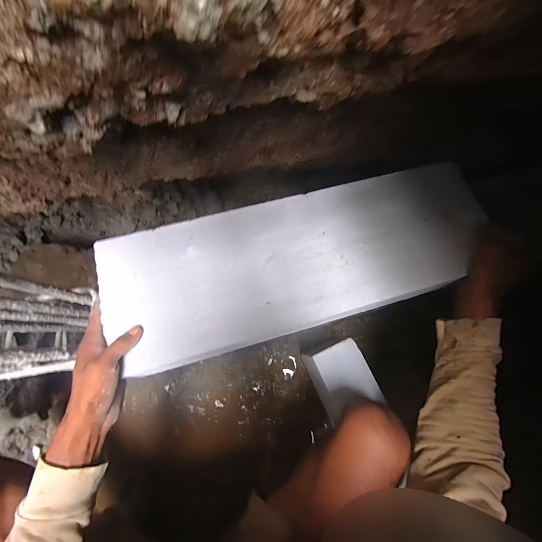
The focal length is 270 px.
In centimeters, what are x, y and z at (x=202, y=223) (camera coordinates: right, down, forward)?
(-10.5, -7.4, 41.4)

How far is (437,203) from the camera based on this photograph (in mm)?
446

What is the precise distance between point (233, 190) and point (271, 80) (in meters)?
0.565

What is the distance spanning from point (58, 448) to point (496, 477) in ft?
1.628

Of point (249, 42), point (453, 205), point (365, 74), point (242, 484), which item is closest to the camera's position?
point (249, 42)

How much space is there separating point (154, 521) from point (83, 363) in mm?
632

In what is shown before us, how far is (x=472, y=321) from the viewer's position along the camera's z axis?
1.199ft

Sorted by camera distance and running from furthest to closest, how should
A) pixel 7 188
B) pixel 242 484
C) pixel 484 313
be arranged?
pixel 242 484, pixel 484 313, pixel 7 188

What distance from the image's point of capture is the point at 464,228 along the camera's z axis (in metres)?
0.426

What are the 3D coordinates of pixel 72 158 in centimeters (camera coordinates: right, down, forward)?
(-19.6, -11.2, 26.5)

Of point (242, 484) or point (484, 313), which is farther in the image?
point (242, 484)

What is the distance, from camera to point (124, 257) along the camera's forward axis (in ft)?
1.277

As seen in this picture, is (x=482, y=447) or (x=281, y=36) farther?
(x=482, y=447)

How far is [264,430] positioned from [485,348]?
0.564 m

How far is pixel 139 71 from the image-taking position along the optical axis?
0.453ft

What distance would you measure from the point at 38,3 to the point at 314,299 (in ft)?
1.144

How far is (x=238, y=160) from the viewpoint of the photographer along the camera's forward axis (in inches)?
14.23

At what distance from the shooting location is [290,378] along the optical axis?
2.399 ft

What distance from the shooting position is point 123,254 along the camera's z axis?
0.389 meters

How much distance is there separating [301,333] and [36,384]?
0.648 m

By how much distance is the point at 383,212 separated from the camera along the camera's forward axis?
43.4cm

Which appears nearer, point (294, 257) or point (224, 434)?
point (294, 257)

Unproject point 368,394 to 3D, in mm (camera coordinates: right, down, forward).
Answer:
(199, 252, 546)
